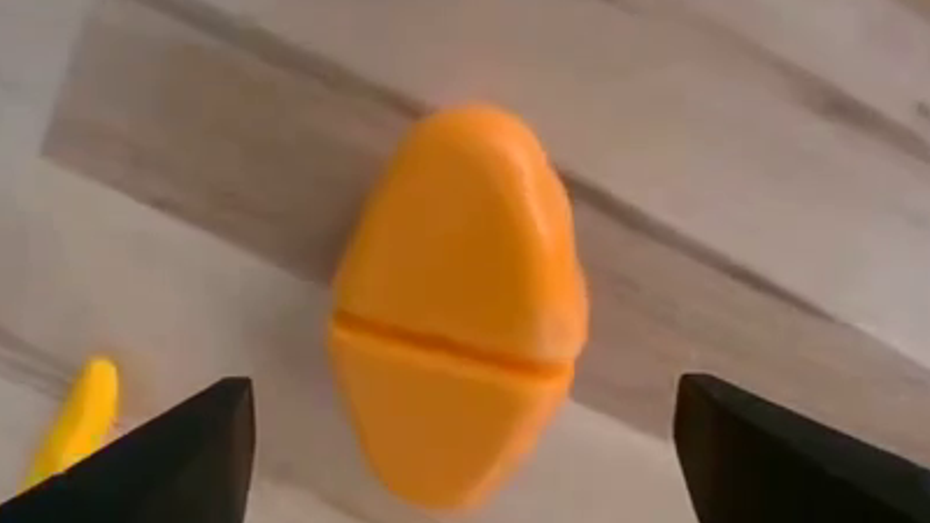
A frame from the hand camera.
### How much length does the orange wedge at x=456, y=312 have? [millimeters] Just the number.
71

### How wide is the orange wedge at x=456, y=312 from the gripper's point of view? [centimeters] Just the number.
4.3

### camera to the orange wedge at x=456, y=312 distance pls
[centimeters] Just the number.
12.2

